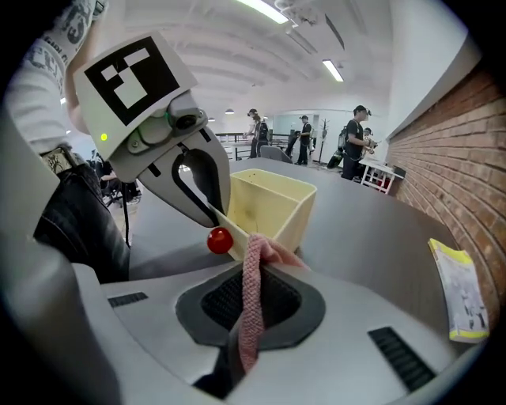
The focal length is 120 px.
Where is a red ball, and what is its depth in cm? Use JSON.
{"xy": [220, 240], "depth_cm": 11.9}
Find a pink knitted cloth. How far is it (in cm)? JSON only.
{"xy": [253, 293], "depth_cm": 7.6}
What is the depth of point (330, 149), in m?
3.94
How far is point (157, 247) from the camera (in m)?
0.18
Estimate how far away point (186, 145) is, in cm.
10.5
